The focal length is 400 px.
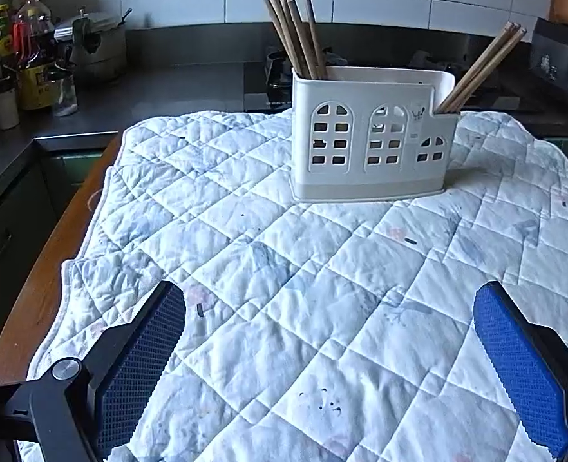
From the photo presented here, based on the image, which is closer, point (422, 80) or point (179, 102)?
point (422, 80)

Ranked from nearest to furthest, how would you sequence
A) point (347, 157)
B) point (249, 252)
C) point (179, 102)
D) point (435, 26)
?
1. point (249, 252)
2. point (347, 157)
3. point (179, 102)
4. point (435, 26)

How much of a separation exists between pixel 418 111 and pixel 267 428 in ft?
1.107

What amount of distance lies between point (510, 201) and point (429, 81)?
186mm

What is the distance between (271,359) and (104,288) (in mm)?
162

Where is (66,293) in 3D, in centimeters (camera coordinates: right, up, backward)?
(-20.0, -6.3, -32.5)

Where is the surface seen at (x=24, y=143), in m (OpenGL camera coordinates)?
(-0.520, 0.150, -0.650)

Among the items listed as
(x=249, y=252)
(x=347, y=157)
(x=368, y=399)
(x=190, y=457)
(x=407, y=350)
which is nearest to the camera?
(x=190, y=457)

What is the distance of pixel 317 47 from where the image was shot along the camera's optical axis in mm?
371

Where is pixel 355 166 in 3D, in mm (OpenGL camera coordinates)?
(78, 70, -427)

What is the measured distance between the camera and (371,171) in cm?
43.2

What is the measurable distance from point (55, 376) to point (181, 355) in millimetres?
226

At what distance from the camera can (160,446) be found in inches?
8.76

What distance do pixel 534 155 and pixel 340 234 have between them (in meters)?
0.399

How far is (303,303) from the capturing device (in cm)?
32.6

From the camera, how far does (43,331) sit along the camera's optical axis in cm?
30.0

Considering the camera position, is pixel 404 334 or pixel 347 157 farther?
pixel 347 157

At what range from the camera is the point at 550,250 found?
0.365 meters

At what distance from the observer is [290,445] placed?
0.226m

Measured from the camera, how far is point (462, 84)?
0.363m

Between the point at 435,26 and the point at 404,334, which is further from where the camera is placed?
the point at 435,26

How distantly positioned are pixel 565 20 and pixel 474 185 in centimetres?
81.0

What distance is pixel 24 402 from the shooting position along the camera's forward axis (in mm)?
67
